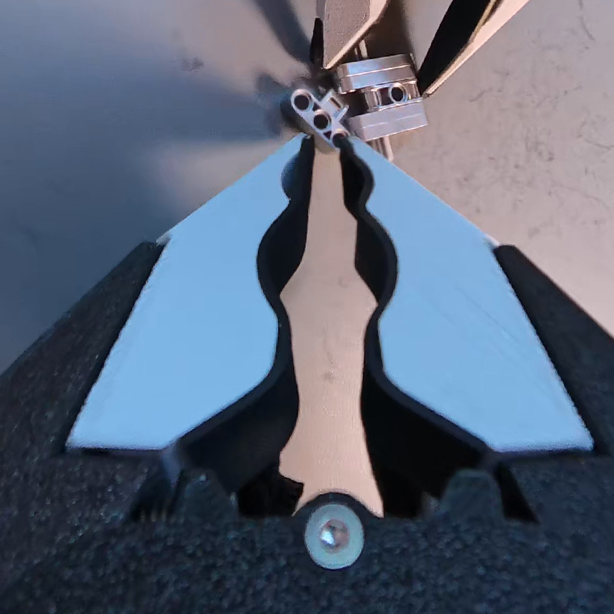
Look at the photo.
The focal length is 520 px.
need distance the block at x=381, y=98 to the spot at x=460, y=424
Give it in cm. Answer in a sentence.
Answer: Going straight from the block at x=381, y=98 to the spot at x=460, y=424 covers 11.7 centimetres.
What is the direct line distance between the connector at x=314, y=112 and the spot at x=446, y=356? Give it in cm. Answer in a sentence.
Answer: The straight-line distance between the connector at x=314, y=112 and the spot at x=446, y=356 is 9.7 centimetres.
how about the connector at x=314, y=112, is it farther than 8.3 centimetres from the camera
Write 1 for yes and 0 for no.
Answer: 1
Do you think the spot at x=83, y=30 or the block at x=381, y=98 is closer to the camera? Answer in a sentence.
Answer: Looking at the spot at x=83, y=30 and the block at x=381, y=98, the camera sits closer to the spot at x=83, y=30.
depth from camera for the spot at x=205, y=178
Give it in cm. Answer in a sentence.
Answer: The picture puts the spot at x=205, y=178 at a depth of 14.2 centimetres.
